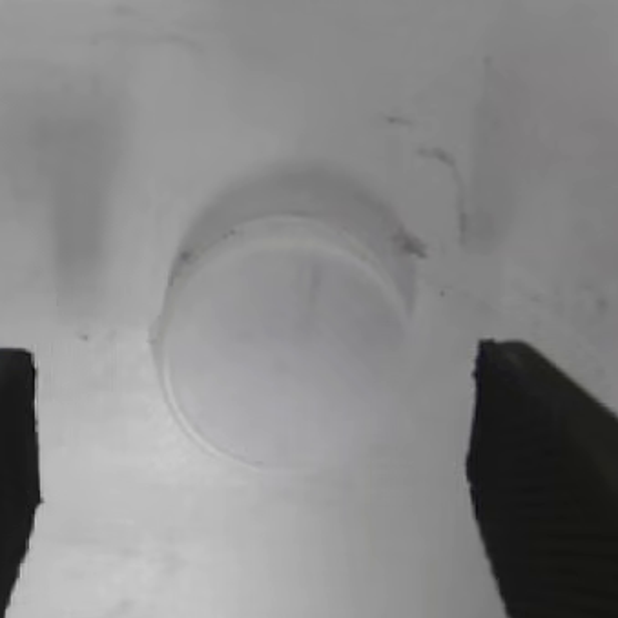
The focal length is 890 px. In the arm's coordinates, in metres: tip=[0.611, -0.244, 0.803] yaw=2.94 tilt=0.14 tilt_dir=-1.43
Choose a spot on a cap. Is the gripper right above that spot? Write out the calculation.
Cap: pixel (285, 341)
Spot straight below the gripper: (261, 348)
Gap right in the image ≈ 0.004 m
Gap up in the image ≈ 0.002 m
Image right, in the arm's axes = (cos(yaw), sin(yaw)) = (cos(2.94), sin(2.94)) = (-0.980, 0.200)
Image up, in the arm's axes = (-sin(yaw), cos(yaw)) = (-0.200, -0.980)
Move = gap right * image right + gap up * image up = 0.004 * (-0.980, 0.200) + 0.002 * (-0.200, -0.980) = (-0.004, -0.001) m
New position = tip + move = (0.611, -0.244) + (-0.004, -0.001) = (0.607, -0.245) m
Length of the move = sqrt((-0.004)^2 + (-0.001)^2) = 0.004 m
Lined up (within 0.02 m)? 0.004 < 0.02, so yes
